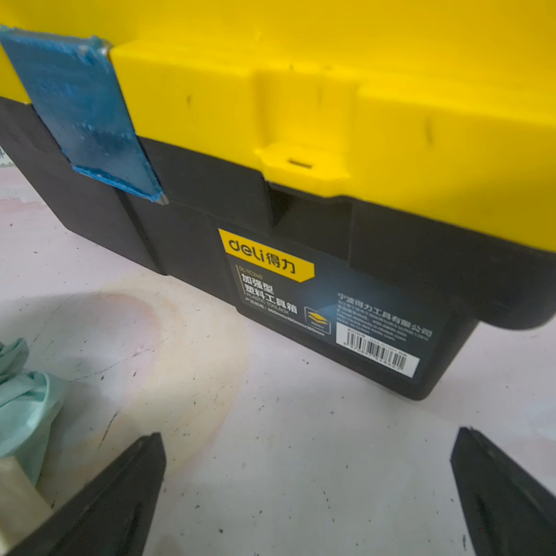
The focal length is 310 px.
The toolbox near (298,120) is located 89 mm from the end effector's fingertips.
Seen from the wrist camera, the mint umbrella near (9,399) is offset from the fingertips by 139 mm left.
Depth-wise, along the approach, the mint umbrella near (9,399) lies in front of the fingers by 41 mm.
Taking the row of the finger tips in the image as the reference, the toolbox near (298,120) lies above it.
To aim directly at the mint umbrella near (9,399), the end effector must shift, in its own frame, down.
